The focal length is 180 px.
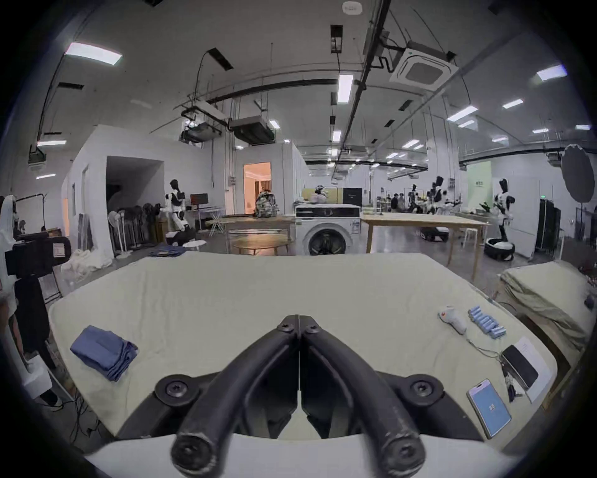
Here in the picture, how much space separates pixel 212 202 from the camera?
6.043m

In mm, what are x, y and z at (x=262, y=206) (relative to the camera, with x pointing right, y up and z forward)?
(-383, 351, 1840)

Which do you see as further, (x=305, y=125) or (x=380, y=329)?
(x=305, y=125)

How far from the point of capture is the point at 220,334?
0.433m

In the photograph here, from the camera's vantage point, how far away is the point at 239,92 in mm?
3168

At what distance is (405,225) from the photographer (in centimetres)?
147.5

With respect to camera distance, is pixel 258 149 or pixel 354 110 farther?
pixel 258 149

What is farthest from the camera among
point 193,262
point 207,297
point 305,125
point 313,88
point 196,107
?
point 305,125

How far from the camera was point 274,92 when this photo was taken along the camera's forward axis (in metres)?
5.370

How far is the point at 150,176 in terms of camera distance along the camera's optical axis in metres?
4.004

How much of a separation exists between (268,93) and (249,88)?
314.6 cm

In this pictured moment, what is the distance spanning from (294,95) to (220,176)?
4.425 metres

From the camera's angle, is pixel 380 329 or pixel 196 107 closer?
pixel 380 329

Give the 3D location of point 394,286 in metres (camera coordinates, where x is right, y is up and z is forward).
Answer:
(0.405, -0.200, 0.663)

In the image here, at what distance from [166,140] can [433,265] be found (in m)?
6.405

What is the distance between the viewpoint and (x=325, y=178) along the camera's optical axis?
27.591 feet

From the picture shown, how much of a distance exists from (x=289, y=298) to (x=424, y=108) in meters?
7.948

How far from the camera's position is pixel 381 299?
0.582 meters

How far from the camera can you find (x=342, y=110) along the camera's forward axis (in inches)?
266.59

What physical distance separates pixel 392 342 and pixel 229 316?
0.500 metres

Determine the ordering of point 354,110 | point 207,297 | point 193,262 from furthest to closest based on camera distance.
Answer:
point 354,110, point 193,262, point 207,297

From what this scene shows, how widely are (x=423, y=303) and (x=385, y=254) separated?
0.584 metres

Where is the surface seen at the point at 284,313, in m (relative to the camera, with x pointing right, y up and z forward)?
(-0.045, -0.243, 0.546)
